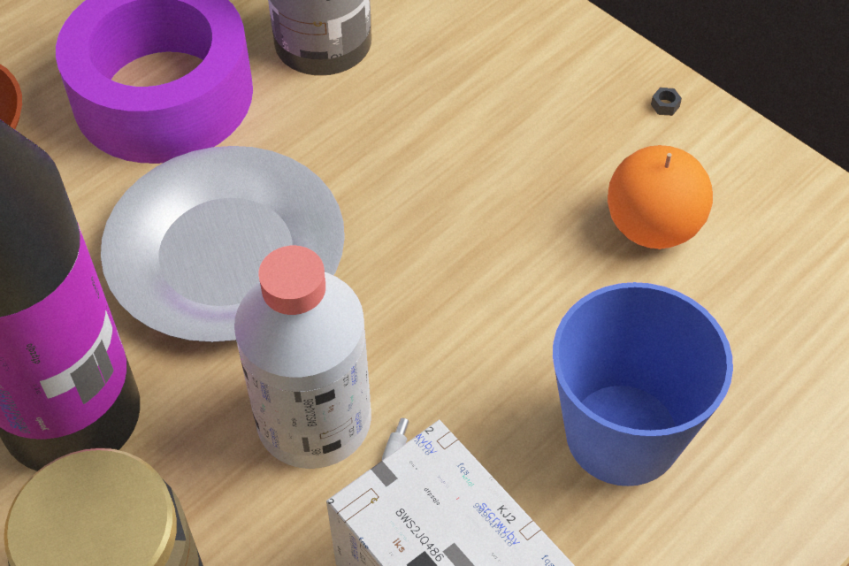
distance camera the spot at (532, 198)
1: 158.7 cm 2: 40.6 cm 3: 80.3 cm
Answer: 3: 80.3 cm
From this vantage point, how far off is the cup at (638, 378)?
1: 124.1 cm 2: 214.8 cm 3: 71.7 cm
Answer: 3: 71.7 cm
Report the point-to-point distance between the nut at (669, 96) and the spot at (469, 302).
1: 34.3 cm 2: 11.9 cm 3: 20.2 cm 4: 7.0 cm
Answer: 3: 20.2 cm
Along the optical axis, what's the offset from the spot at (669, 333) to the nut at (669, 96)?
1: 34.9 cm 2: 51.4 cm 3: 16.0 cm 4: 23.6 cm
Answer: 3: 16.0 cm
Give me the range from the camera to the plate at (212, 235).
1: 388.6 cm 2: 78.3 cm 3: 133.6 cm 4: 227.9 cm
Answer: 2: 78.3 cm
